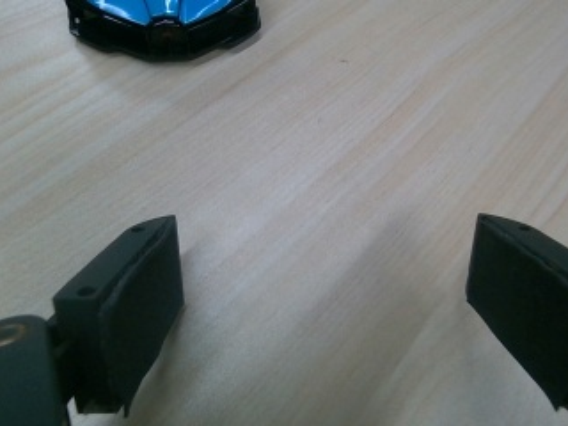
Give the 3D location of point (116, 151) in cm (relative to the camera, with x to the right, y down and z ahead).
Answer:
(-5.3, -1.9, 12.3)

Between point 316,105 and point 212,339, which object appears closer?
point 212,339

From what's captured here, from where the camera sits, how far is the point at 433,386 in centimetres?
10.5

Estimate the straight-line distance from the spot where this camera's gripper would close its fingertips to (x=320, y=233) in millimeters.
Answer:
7

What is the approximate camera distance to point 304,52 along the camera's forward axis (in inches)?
5.96

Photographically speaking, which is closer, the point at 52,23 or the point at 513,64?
the point at 52,23

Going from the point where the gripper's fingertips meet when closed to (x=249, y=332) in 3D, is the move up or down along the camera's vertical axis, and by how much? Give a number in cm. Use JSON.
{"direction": "down", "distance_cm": 2.5}

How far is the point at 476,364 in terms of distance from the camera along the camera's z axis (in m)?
0.109

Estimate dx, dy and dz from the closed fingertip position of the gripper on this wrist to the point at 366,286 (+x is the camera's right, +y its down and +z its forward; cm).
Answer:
(1.4, 1.4, 0.1)

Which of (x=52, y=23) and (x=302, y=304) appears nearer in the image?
(x=302, y=304)

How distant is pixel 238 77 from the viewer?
142 millimetres

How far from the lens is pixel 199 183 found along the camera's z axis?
122 mm

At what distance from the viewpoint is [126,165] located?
121mm

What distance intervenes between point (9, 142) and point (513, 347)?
14.7cm

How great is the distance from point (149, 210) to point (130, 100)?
0.139 feet

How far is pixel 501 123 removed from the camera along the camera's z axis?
149 millimetres

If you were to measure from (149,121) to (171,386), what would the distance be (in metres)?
0.082

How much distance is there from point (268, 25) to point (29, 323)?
0.448ft

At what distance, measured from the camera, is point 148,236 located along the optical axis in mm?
80

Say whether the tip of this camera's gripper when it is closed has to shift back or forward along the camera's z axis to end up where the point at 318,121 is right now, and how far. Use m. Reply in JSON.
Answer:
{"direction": "forward", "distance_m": 0.024}

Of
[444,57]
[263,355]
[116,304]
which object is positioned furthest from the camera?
[444,57]

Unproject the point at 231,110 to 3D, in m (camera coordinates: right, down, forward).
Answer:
(-0.018, -0.036, 0.135)

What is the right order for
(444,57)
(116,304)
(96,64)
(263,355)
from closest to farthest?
(116,304), (263,355), (96,64), (444,57)

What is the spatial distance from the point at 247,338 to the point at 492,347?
72 mm

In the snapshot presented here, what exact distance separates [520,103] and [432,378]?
0.384 feet

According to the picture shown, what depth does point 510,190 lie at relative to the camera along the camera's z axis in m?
0.136

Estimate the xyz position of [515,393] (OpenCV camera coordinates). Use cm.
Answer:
(6.5, 5.1, 10.7)
